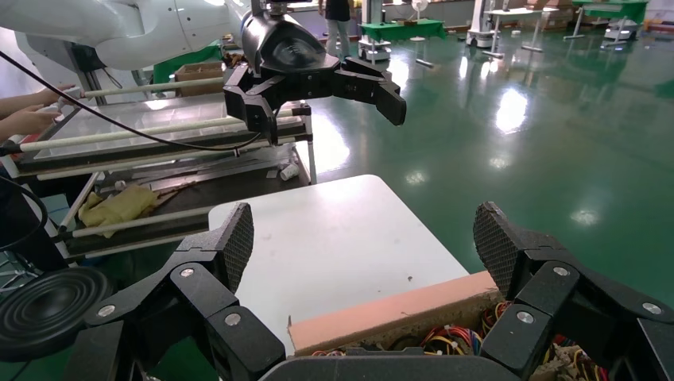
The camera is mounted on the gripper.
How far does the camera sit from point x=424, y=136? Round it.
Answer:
Point x=424, y=136 sits about 319 centimetres away.
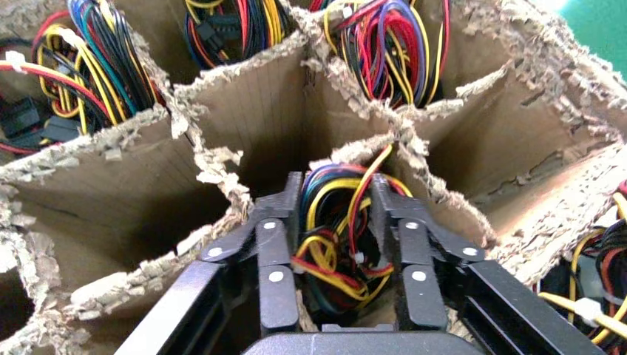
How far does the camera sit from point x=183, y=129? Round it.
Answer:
Point x=183, y=129 sits about 17 centimetres away.
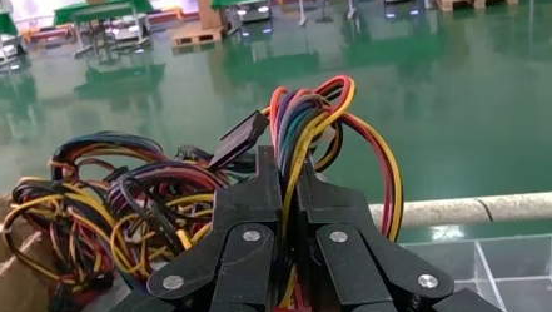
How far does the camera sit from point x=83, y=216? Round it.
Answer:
Point x=83, y=216 sits about 38 centimetres away.
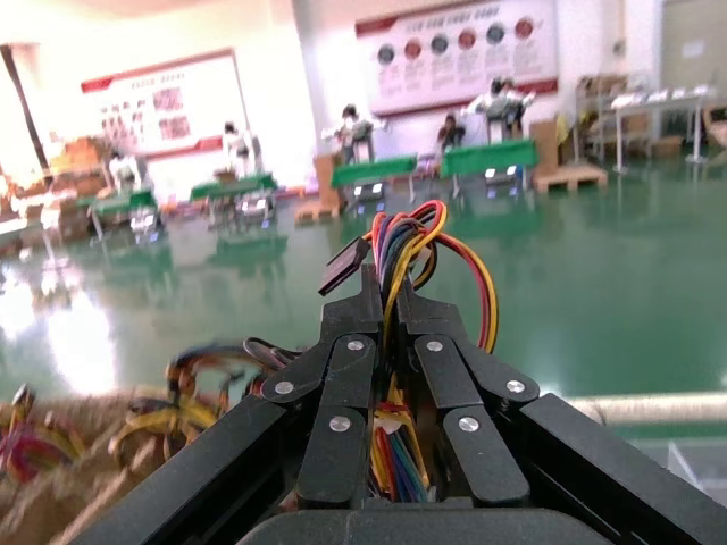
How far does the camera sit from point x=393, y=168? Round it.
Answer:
Point x=393, y=168 sits about 669 centimetres away.
